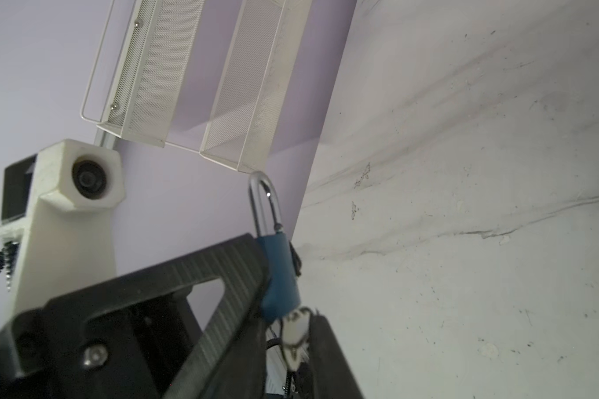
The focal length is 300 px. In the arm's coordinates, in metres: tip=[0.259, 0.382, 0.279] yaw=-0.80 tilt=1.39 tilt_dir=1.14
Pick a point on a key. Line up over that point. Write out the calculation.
Key: pixel (296, 332)
Going straight down, the gripper lands at: (280, 331)
Error right in the image: about 0.003 m
Error up in the image: about 0.000 m
Image right, in the arm's axes = (cos(yaw), sin(yaw)) = (cos(-0.80), sin(-0.80)) = (0.697, -0.717)
Image up, in the arm's axes = (-sin(yaw), cos(yaw)) = (0.717, 0.697)
Move = error right * image right + error up * image up = 0.003 * (0.697, -0.717) + 0.000 * (0.717, 0.697) = (0.002, -0.002) m
Target = tip + move = (0.259, 0.382) + (0.002, -0.002) = (0.261, 0.380) m
Distance to move = sqrt(0.002^2 + (-0.002)^2) = 0.003 m
Lined up before the move (within 0.02 m)? 0.003 < 0.02, so yes
